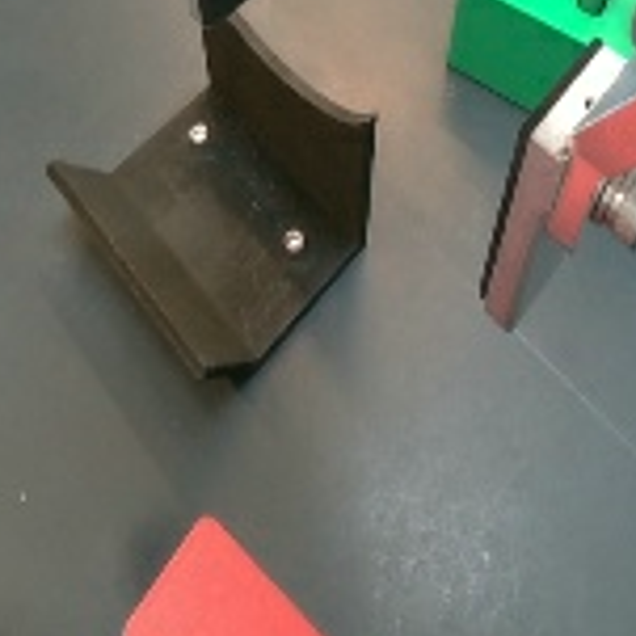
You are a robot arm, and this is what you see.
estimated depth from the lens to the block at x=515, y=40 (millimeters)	355
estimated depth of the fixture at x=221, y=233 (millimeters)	340
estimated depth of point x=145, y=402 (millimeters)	313
